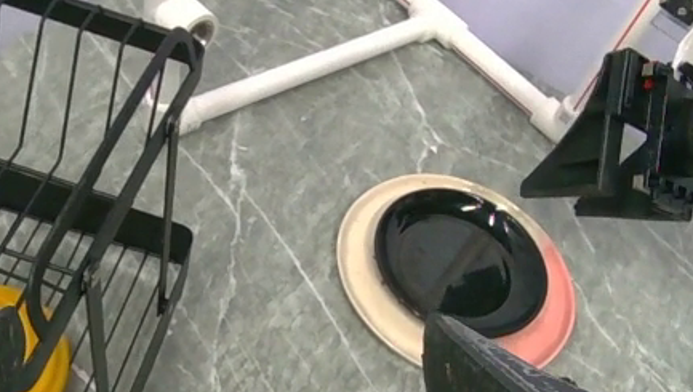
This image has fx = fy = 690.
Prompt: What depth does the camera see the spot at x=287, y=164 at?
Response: 65.2 cm, roughly.

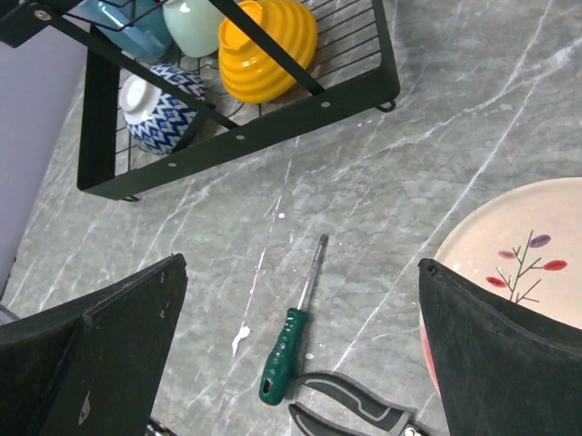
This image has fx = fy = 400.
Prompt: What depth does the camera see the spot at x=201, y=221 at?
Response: 47.7 cm, roughly.

